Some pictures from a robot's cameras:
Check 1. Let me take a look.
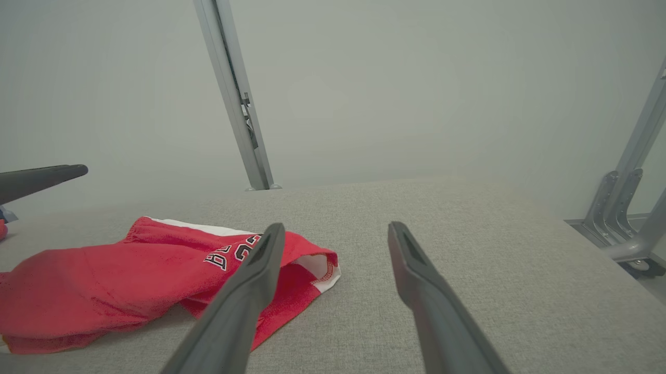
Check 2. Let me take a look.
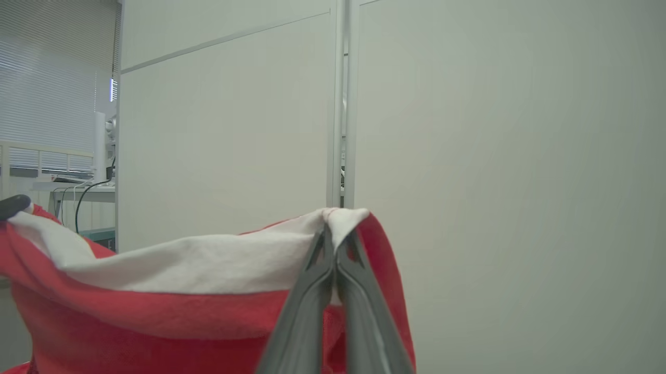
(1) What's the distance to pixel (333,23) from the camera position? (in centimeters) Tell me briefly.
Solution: About 68.7 cm from the camera.
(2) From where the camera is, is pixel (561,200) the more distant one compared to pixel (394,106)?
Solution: No.
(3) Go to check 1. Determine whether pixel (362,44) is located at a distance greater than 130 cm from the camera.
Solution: No.
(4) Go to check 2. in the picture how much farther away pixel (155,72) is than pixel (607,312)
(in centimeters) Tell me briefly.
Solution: Estimated 51.2 cm.
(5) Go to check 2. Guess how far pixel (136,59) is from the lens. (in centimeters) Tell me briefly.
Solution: About 102.2 cm from the camera.
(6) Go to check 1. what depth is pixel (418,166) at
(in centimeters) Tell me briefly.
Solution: Estimated at 71.5 cm.
